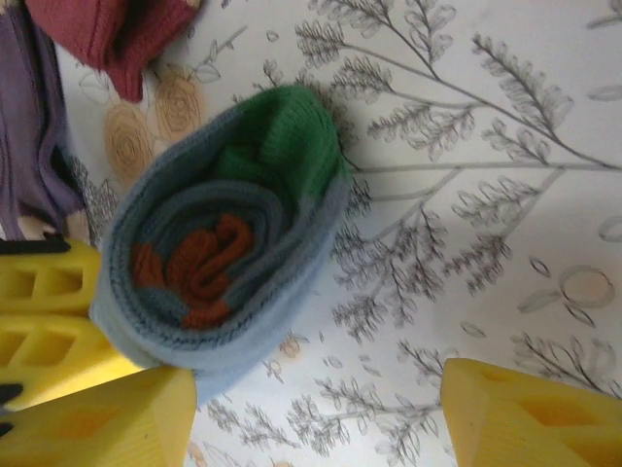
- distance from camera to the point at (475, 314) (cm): 9.7
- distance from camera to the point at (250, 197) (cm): 10.5
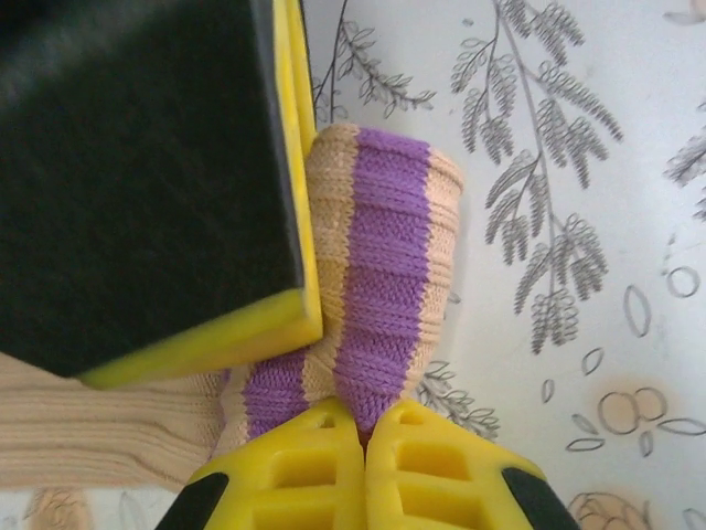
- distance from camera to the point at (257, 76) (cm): 3.9
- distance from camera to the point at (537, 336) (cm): 10.2
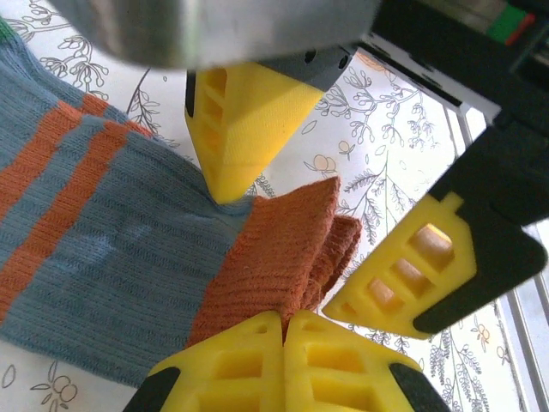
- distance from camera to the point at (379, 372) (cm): 6.1
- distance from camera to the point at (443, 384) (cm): 16.6
